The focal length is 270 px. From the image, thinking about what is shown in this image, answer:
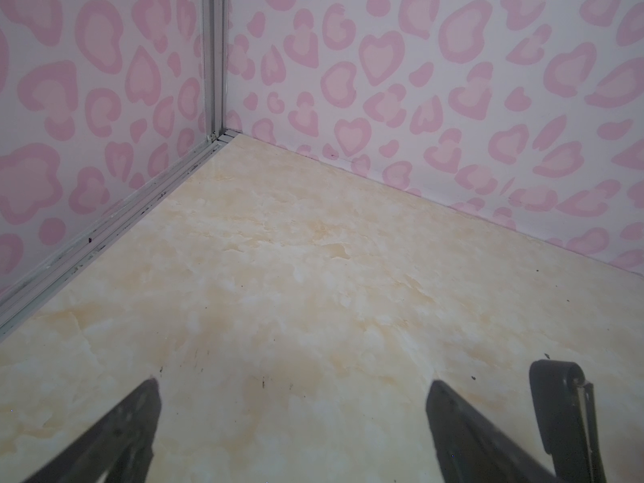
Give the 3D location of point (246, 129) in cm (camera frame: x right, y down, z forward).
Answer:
(-17.3, -23.6, 59.2)

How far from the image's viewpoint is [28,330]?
0.219 meters

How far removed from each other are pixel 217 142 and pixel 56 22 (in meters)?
0.306

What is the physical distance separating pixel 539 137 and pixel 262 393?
0.571 m

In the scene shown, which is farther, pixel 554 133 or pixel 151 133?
pixel 554 133

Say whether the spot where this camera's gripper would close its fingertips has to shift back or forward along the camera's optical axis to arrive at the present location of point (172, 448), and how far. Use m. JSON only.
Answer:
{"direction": "forward", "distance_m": 0.107}

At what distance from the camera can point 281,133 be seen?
0.582 meters

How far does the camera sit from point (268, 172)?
491mm

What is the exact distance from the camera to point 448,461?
8.7 centimetres

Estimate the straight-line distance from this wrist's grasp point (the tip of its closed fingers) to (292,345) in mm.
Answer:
201

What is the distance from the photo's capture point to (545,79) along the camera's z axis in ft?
1.494

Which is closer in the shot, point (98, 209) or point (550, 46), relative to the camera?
point (98, 209)

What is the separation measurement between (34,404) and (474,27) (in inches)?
26.20

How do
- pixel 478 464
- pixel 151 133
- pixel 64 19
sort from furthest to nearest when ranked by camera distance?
pixel 151 133 → pixel 64 19 → pixel 478 464

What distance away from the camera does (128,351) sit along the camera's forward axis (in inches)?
9.21

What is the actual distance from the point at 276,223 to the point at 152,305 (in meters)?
0.196

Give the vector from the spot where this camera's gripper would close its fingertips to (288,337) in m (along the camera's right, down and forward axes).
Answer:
(-0.026, 0.046, 0.197)

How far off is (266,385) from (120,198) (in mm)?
366

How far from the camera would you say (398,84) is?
0.492m

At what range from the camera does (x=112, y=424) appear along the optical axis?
0.219ft

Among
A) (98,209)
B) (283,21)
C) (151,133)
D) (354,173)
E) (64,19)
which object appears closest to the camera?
(64,19)

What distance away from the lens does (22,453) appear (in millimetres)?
170

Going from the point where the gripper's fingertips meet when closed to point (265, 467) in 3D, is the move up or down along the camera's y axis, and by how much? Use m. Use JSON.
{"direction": "down", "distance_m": 0.119}

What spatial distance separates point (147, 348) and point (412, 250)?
1.246 ft

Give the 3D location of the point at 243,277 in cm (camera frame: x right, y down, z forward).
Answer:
(-9.9, 4.1, 32.5)

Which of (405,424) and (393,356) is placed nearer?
(405,424)

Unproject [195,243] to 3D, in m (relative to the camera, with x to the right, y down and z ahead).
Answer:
(-0.168, 0.002, 0.338)
